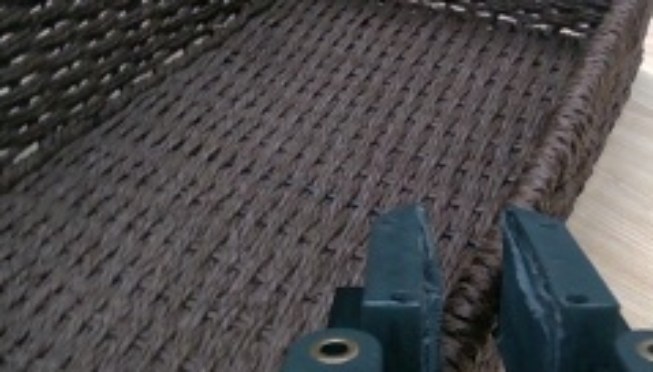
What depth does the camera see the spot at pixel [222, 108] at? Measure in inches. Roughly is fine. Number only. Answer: 13
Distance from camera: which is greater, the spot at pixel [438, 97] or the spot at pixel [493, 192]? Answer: spot at pixel [438, 97]
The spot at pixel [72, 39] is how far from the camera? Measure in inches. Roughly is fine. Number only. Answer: 12
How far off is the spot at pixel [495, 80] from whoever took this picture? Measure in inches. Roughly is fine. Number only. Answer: 13
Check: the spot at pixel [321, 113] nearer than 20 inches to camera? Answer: Yep
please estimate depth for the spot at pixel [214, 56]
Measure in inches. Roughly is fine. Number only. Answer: 15
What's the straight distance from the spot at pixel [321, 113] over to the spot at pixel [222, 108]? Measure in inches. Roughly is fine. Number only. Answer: 2
